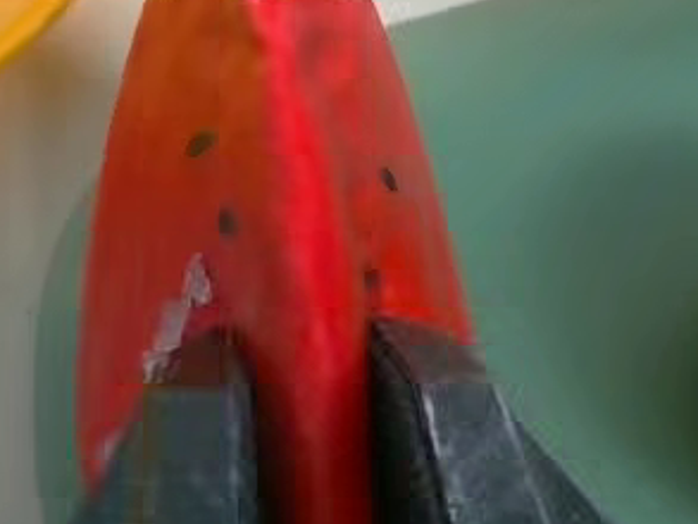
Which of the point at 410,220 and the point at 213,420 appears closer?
the point at 213,420

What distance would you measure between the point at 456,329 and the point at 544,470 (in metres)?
0.055

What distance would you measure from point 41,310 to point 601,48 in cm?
12.9

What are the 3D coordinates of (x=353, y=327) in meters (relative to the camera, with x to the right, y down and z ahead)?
(0.000, 0.006, 0.082)

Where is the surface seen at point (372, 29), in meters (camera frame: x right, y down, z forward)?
(0.003, -0.027, 0.112)

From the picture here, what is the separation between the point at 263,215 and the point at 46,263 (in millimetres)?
98

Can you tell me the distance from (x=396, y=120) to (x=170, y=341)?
36 mm

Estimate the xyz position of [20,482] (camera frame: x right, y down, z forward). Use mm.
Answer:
(-55, 37, 153)

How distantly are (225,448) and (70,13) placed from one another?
0.498 ft

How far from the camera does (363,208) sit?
3.76 inches

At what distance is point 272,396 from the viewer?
7.8cm

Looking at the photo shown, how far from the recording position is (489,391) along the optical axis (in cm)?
7.5

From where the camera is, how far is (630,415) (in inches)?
6.82

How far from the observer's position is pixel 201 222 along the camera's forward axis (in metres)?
0.094

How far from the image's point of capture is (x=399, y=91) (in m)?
0.115

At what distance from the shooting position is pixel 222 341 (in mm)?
82

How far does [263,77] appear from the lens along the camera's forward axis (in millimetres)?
90

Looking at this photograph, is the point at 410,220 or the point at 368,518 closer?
the point at 368,518

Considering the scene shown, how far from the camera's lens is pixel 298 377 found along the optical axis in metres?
0.077

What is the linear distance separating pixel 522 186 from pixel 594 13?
0.163 feet
